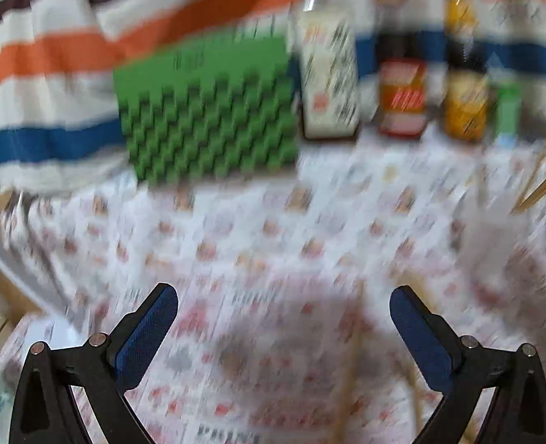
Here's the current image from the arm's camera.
camera-to-cup seen at <488, 221> distance ... 208 mm.
camera-to-pixel <203, 254> distance ... 315 mm.
camera-to-pixel <269, 395> distance ... 178 mm.
camera-to-pixel <309, 174> distance ... 264 mm.
camera-to-pixel <266, 134> distance ... 220 mm.
camera-to-pixel <477, 296> distance ... 222 mm.
pixel <206, 280> camera distance ... 320 mm.
